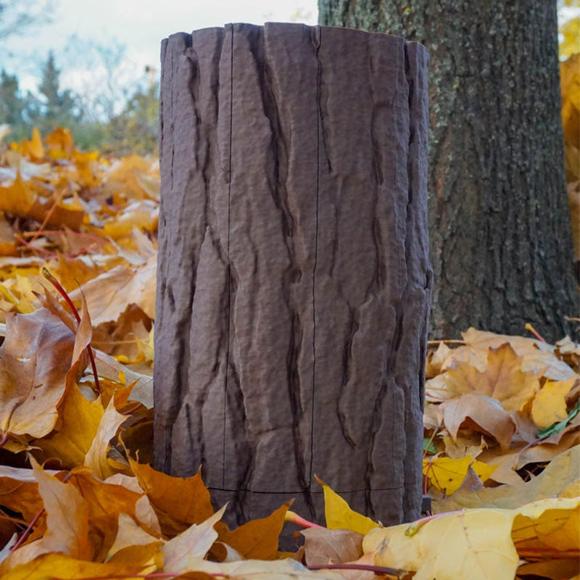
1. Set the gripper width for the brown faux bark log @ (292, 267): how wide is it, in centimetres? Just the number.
21.1
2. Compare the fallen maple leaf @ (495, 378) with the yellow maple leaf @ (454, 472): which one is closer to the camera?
yellow maple leaf
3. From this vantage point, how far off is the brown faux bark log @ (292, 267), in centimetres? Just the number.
89.9
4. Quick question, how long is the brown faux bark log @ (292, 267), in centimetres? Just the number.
38.2
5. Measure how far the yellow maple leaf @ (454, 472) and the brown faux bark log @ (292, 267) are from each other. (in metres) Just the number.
0.261
